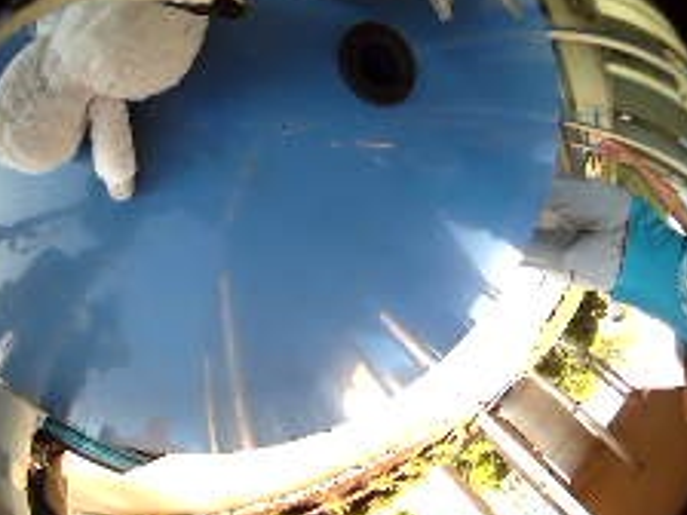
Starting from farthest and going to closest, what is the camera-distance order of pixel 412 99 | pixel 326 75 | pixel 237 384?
pixel 237 384
pixel 412 99
pixel 326 75

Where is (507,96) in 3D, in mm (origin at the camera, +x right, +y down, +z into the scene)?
(226, -218, 233)

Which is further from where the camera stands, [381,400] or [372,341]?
[381,400]

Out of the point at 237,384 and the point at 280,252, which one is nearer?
the point at 280,252

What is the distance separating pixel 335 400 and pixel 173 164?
14.39 inches

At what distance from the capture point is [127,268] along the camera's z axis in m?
0.123

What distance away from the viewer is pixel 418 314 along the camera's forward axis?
1.062 feet

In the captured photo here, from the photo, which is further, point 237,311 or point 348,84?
point 237,311

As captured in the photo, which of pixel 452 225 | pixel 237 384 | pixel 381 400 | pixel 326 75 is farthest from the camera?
pixel 381 400

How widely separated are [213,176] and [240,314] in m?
0.117

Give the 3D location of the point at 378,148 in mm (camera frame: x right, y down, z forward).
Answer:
(31, -92, 185)

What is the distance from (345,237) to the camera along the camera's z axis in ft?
0.677

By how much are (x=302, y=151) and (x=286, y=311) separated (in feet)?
0.460

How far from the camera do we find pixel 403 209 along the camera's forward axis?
226 mm

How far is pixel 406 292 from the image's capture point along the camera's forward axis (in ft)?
0.936

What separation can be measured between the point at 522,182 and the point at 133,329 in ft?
1.817

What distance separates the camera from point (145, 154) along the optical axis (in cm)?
10.5

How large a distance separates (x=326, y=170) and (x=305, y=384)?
25.6 centimetres

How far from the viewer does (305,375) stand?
263 millimetres

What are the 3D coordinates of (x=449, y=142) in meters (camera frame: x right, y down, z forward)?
(0.113, -0.122, 0.218)

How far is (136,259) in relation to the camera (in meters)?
0.125

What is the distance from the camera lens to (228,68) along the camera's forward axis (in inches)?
4.27

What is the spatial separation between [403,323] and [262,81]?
315 millimetres
